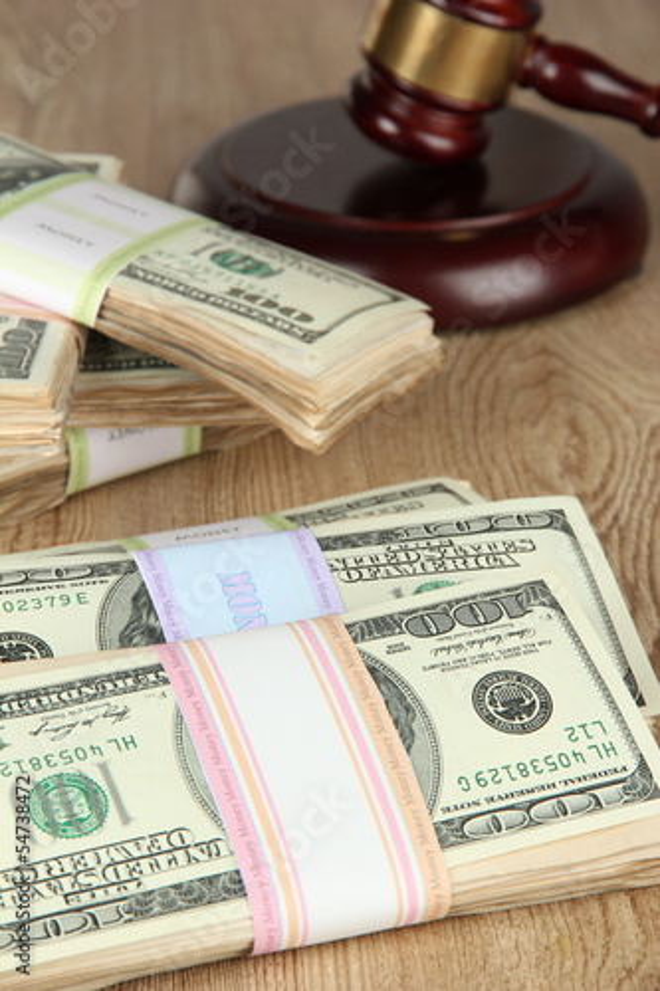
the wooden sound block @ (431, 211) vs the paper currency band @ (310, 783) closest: the paper currency band
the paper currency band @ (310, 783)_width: 3.7 cm
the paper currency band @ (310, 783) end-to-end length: 6.3 cm
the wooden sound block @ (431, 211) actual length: 14.0 cm
